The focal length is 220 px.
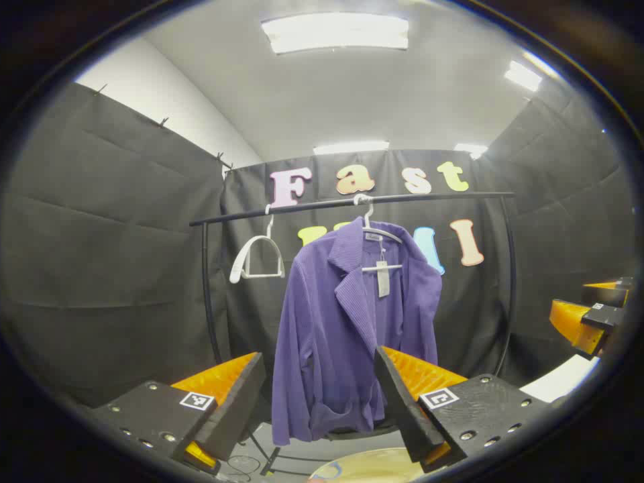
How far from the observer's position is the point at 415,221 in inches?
40.39

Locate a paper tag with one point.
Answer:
[383, 279]

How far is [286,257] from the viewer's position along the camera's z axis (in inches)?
42.75

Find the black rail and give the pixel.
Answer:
(351, 202)

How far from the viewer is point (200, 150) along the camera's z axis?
3.791 ft

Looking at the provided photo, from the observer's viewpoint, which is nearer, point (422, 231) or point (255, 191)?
point (422, 231)

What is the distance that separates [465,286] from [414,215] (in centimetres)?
49.0

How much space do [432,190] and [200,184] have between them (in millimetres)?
1376

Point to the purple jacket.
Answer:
(346,335)

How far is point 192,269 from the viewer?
92.4cm

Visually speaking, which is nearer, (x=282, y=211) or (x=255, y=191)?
(x=282, y=211)

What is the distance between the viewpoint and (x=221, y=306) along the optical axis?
1.003 m

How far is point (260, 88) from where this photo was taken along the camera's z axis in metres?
1.606

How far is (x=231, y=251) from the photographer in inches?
43.60

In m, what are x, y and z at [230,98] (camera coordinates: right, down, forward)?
(-0.961, -1.766, 1.655)

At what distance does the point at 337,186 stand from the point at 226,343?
1.159 m

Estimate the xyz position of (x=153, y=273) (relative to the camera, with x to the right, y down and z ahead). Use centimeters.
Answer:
(-72.0, 15.3, 69.9)

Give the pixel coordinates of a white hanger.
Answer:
[380,235]

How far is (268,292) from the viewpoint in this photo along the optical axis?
0.983m

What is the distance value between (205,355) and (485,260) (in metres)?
1.525

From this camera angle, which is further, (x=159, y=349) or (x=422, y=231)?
(x=422, y=231)
